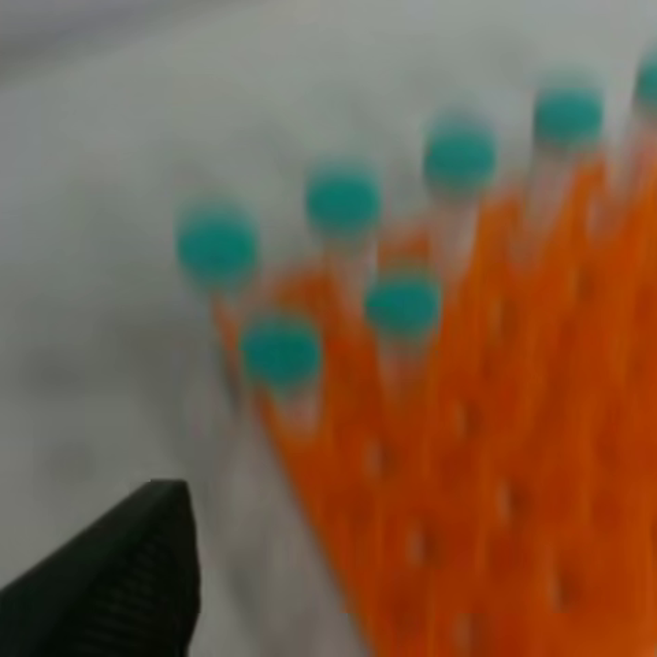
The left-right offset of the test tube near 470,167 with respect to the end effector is 0.009 metres right.
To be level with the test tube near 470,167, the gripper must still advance 0.240 metres.
